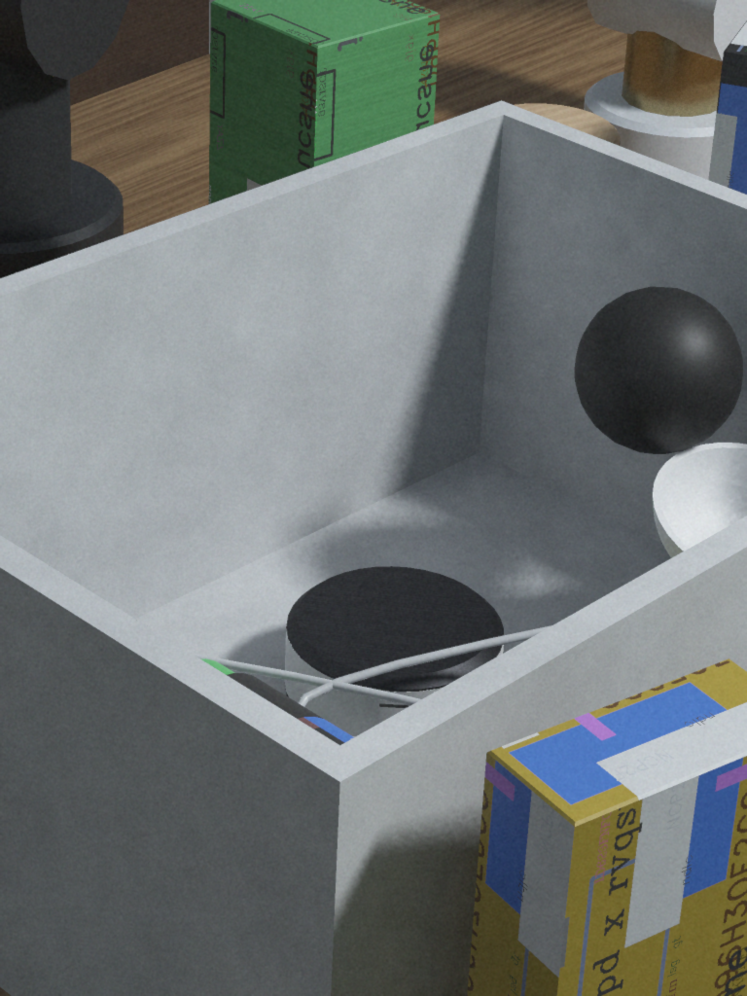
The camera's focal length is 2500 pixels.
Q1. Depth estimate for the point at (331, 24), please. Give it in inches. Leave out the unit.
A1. 42.6

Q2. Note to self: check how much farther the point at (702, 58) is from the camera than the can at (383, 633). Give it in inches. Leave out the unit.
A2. 18.5

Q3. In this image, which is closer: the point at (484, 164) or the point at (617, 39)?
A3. point at (484, 164)

